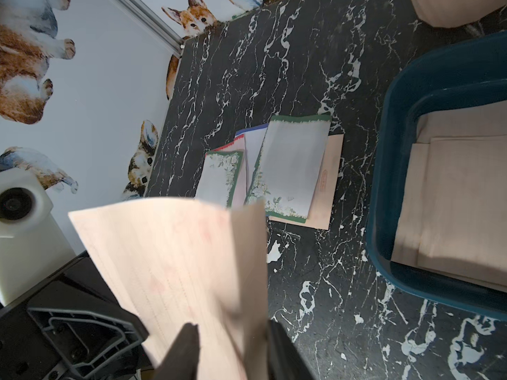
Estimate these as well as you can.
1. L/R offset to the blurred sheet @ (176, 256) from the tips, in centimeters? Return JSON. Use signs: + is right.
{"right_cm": -2.5}
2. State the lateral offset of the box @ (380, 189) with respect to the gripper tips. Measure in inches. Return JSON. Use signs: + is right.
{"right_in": 6.5}
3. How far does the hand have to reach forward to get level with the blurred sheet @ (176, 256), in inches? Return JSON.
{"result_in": 0.7}
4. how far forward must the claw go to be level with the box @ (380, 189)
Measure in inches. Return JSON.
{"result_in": 7.2}
